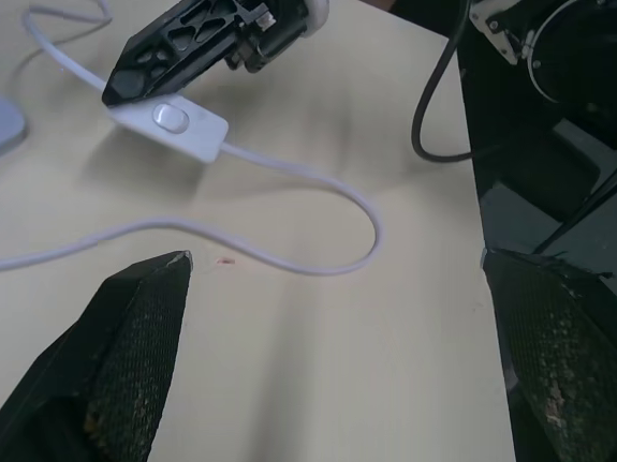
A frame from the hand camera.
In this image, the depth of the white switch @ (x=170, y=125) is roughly 21.0 cm.
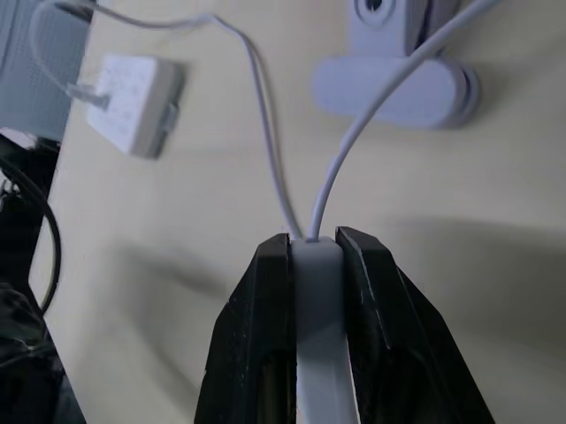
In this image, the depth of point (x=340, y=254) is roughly 8.2 cm.
